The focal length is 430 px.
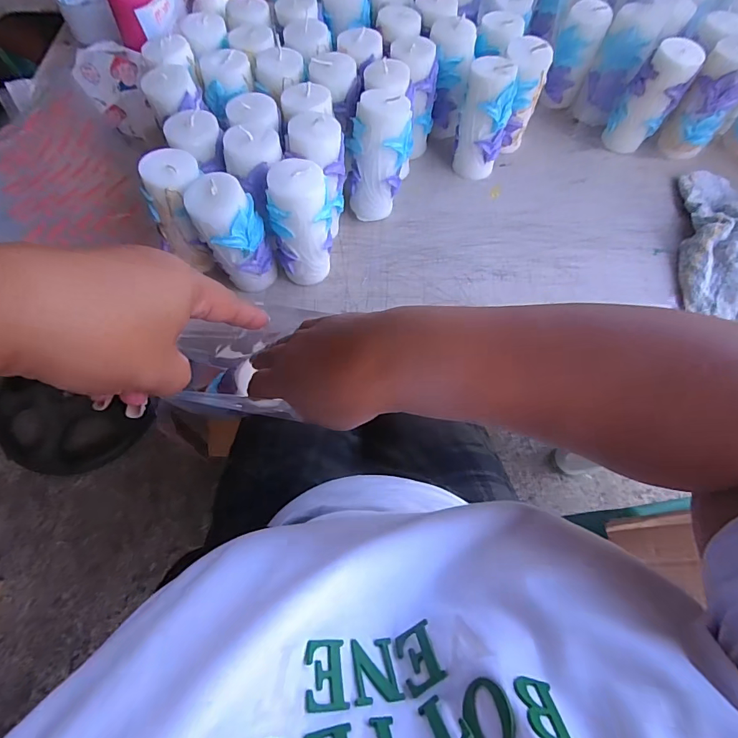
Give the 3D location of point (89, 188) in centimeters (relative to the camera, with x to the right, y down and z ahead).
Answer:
(-31.0, -20.0, 47.6)

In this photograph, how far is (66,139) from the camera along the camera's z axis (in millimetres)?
497

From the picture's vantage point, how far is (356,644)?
17.6cm

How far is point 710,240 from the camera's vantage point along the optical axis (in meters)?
0.43

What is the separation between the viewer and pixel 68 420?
1.14 metres

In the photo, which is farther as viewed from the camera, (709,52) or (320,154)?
(709,52)

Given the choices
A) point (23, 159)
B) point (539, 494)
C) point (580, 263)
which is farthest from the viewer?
point (539, 494)

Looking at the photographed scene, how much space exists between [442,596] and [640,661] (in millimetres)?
75

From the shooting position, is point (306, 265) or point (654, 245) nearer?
point (306, 265)

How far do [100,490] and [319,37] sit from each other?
3.488ft

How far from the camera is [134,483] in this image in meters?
1.03

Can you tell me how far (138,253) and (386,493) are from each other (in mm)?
271

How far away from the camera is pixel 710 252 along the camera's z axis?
43.4cm

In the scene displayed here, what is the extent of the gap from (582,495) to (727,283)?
2.584ft

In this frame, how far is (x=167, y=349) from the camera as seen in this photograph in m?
0.18

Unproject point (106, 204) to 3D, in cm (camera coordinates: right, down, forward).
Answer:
(-28.4, -17.8, 46.5)

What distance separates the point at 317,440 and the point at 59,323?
0.37 m

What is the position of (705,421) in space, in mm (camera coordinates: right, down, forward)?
(137, 21, 176)

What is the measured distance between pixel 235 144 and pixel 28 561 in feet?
3.78

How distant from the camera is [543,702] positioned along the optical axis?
14.8 centimetres

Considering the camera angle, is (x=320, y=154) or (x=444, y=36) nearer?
(x=320, y=154)

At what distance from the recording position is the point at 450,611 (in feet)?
0.61

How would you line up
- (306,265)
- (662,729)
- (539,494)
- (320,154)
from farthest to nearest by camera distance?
(539,494)
(306,265)
(320,154)
(662,729)
